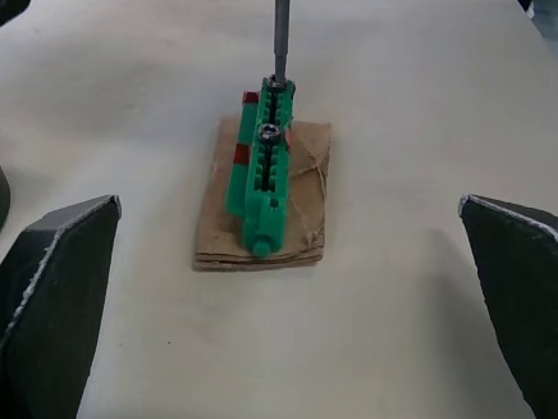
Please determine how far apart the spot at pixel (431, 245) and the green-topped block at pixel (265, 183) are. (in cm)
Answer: 3.9 cm
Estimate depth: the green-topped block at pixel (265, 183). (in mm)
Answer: 107 mm
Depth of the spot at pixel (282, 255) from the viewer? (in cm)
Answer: 10.6 cm
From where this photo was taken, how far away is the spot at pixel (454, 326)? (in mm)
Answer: 101 mm
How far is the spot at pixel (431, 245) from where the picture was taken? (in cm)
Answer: 11.3 cm
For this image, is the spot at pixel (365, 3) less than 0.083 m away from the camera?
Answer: no
